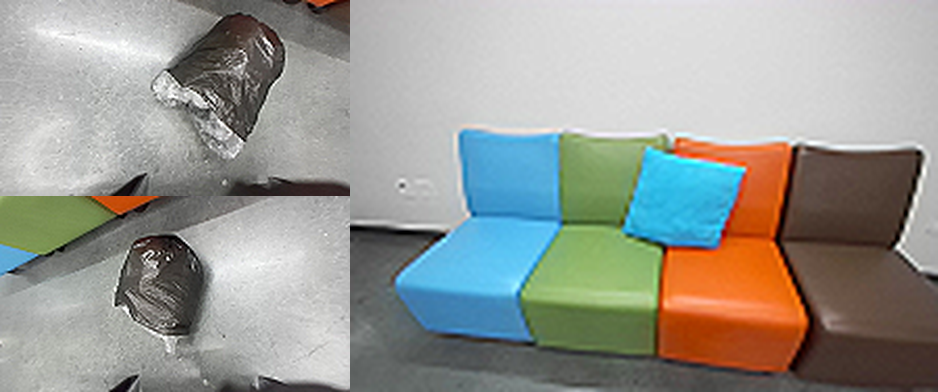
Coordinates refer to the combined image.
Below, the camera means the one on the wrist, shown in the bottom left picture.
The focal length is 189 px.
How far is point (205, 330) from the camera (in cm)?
68.9
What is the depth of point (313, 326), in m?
0.540
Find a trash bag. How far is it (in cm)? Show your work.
Pixel: (161, 286)
Endpoints: (147, 325), (177, 236)
Span in pixels = √((177 - 147)² + (325 - 236)²) = 94 px
Physical span ≈ 30.4 cm
Depth = focal length · physical span / span in pixels = 189 · 30.4 / 94 = 61.1 cm
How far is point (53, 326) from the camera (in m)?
1.151
